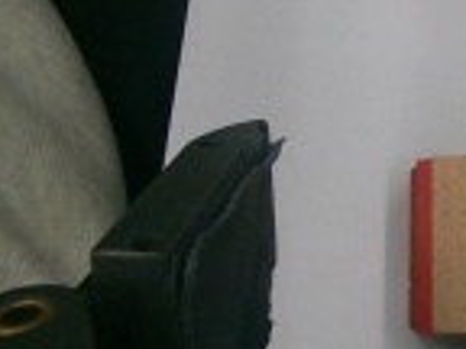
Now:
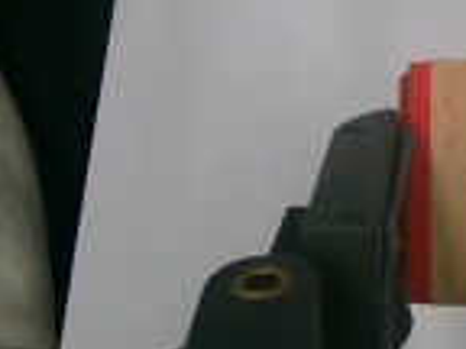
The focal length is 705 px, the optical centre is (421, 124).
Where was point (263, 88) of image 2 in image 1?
[339, 77]
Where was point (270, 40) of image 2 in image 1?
[346, 27]
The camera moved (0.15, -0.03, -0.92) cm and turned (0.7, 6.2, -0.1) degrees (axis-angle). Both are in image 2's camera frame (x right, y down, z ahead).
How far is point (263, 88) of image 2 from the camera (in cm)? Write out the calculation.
In image 1: (339, 77)
Lens distortion: small
Without the rotation = (339, 77) rotated by (-0.7, -6.2, 0.1) degrees = (261, 85)
Parallax in y = 85 - 88 = -3 px, too small to triangulate
Depth ≈ 17.8 cm
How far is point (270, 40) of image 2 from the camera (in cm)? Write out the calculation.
In image 1: (346, 27)
Lens distortion: small
Without the rotation = (346, 27) rotated by (-0.7, -6.2, 0.1) degrees = (268, 34)
Parallax in y = 34 - 40 = -6 px, too small to triangulate
Depth ≈ 18.3 cm
